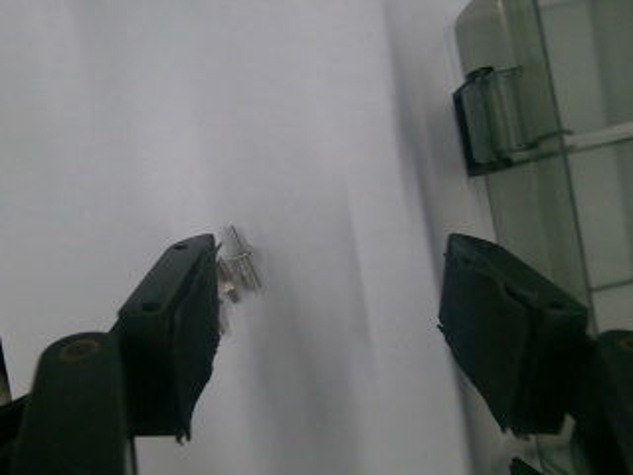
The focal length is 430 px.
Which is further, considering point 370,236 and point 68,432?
point 370,236

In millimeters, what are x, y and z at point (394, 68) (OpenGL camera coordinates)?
(25, 55, -140)

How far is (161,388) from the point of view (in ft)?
0.23

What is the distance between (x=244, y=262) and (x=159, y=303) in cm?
6.9

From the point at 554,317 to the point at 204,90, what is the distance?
0.12 m

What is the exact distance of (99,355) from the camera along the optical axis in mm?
62

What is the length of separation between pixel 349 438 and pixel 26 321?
113 millimetres

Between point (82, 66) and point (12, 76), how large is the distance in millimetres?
22

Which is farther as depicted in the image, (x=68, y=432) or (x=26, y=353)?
(x=26, y=353)

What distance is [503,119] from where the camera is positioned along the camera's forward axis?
109 mm

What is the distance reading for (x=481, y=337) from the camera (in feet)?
0.28

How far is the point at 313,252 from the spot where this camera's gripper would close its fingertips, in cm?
2.8

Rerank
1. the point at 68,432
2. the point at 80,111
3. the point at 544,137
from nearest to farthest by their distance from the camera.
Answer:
the point at 68,432 < the point at 544,137 < the point at 80,111

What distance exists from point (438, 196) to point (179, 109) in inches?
3.48

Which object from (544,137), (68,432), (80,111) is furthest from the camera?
(80,111)

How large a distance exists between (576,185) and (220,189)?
116 mm

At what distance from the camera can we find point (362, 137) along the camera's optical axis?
14.0 centimetres

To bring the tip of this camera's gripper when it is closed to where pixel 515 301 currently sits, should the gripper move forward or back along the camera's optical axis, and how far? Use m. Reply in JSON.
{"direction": "back", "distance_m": 0.039}

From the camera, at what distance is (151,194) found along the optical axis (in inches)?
5.34

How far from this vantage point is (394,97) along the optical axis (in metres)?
0.14

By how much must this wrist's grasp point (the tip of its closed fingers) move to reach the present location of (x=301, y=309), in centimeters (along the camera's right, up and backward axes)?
(-0.7, -1.7, -2.8)

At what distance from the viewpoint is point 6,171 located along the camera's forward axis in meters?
0.13

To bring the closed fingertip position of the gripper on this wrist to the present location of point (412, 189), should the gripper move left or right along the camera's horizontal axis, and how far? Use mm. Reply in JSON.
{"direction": "right", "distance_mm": 29}

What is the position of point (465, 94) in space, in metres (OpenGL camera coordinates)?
(0.040, 0.039, -0.119)

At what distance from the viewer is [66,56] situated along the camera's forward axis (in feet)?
0.43

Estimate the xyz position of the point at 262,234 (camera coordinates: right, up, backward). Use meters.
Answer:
(-0.018, 0.001, -0.139)
